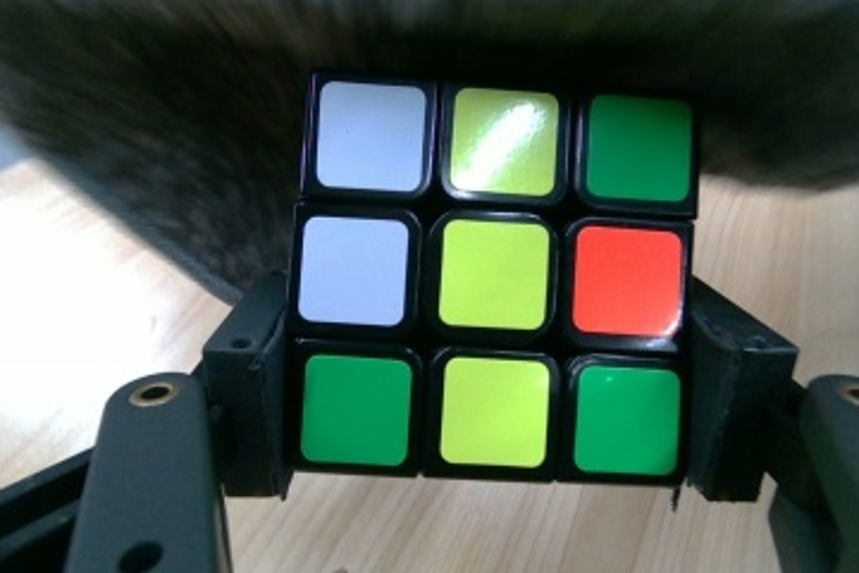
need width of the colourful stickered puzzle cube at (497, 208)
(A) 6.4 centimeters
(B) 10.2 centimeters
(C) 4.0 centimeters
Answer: A
